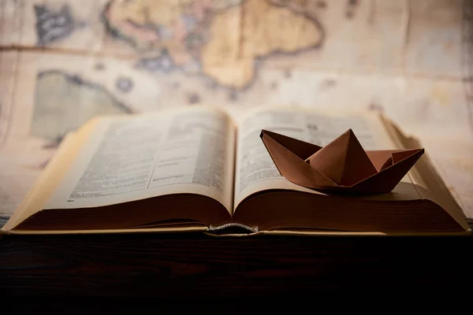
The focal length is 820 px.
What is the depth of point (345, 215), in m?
0.611
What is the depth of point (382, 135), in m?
0.744
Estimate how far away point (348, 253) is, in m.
0.610
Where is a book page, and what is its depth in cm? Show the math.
Location: (152, 160)
Endpoints: (43, 207), (232, 142)
Size in the image = √((232 - 43)² + (207 - 142)²) = 200 px
Actual size ≈ 16.8 cm
Distance = focal length · actual size / size in the image = 820 · 16.8 / 200 = 68.9 cm
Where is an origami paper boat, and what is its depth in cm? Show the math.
Location: (339, 164)
Endpoints: (270, 154), (408, 170)
Size in the image = √((408 - 270)² + (170 - 154)²) = 139 px
Actual size ≈ 10.5 cm
Distance = focal length · actual size / size in the image = 820 · 10.5 / 139 = 61.9 cm
